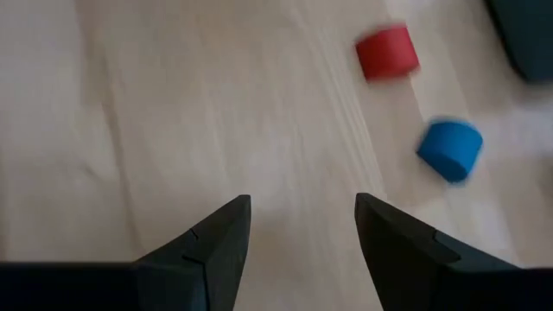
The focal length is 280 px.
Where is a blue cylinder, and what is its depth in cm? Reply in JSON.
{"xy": [449, 149], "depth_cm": 17.2}
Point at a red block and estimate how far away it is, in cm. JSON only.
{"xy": [386, 52], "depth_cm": 17.5}
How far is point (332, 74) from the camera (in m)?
0.18
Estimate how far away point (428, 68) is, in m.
0.20
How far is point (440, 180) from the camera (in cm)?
18.7
